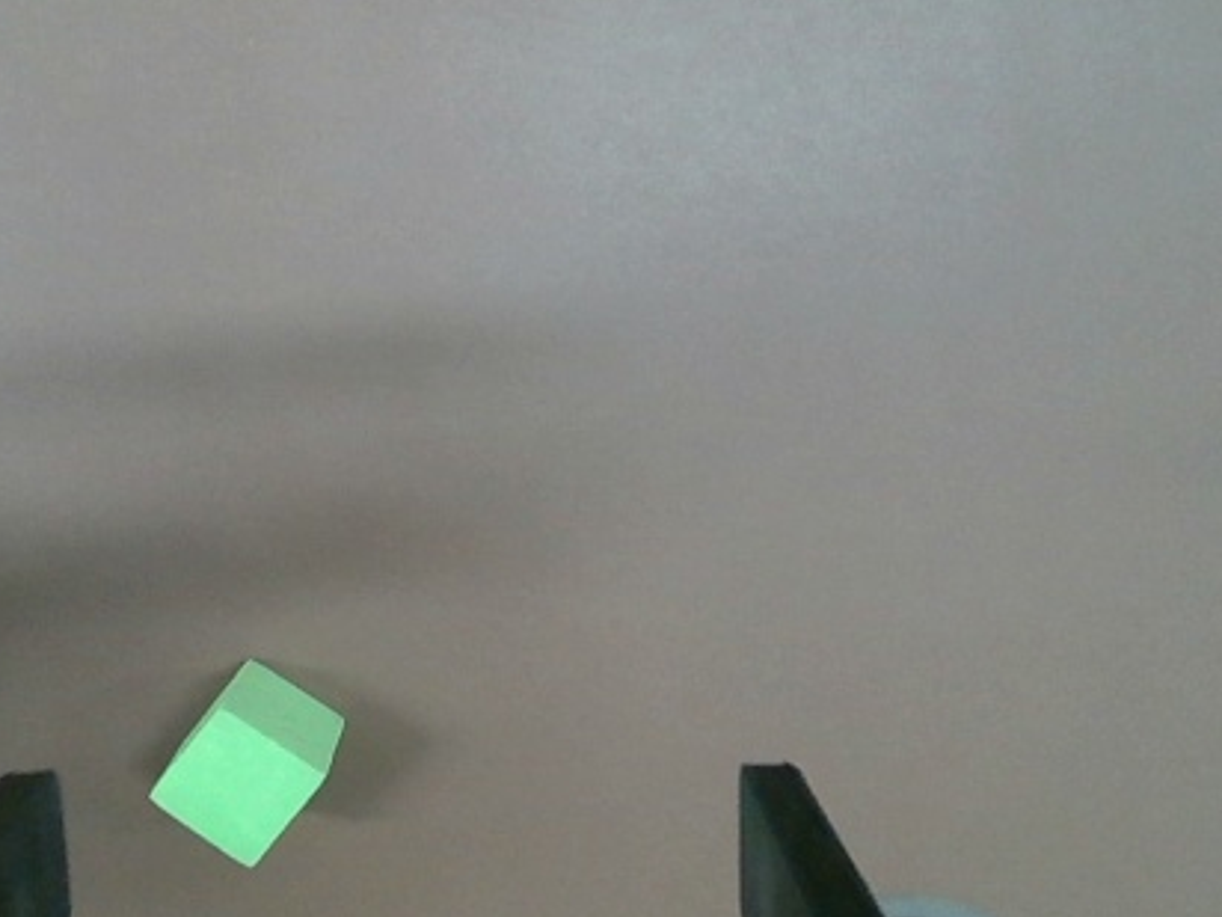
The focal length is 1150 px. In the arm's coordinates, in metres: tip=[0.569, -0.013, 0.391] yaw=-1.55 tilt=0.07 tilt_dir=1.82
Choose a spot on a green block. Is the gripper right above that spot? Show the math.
Green block: at (247, 767)
Going straight down, the gripper lands at: (508, 379)
Gap right in the image: about -0.118 m
Gap up in the image: about -0.171 m
Image right, in the arm's axes = (cos(yaw), sin(yaw)) = (cos(-1.55), sin(-1.55)) = (0.021, -1.000)
Image up, in the arm's axes = (-sin(yaw), cos(yaw)) = (1.000, 0.021)
Move = gap right * image right + gap up * image up = -0.118 * (0.021, -1.000) + (-0.171) * (1.000, 0.021) = (-0.173, 0.114) m
New position = tip + move = (0.569, -0.013) + (-0.173, 0.114) = (0.396, 0.101) m
Length of the move = sqrt((-0.173)^2 + 0.114^2) = 0.207 m
Lined up (within 0.02 m)? 0.207 >= 0.02, so no
